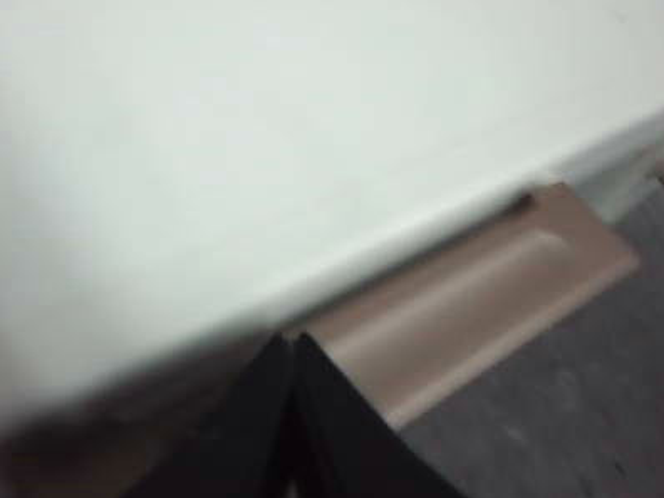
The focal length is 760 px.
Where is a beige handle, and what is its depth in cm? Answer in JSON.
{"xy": [416, 334], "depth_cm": 14.2}
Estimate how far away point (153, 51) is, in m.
0.151
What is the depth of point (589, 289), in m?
0.162
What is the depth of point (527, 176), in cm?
16.4
